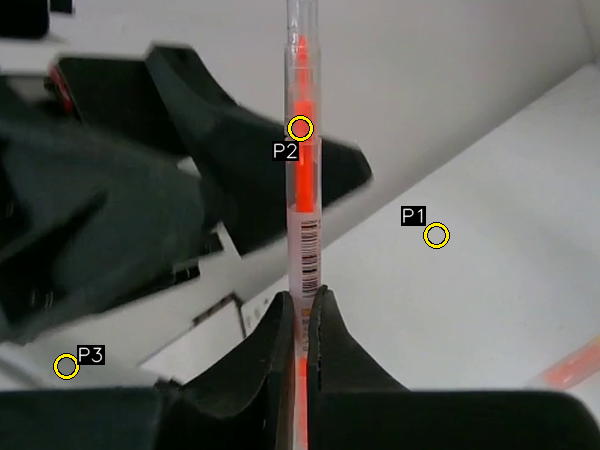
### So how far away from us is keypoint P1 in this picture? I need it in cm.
65.7 centimeters

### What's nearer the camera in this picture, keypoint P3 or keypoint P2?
Keypoint P2

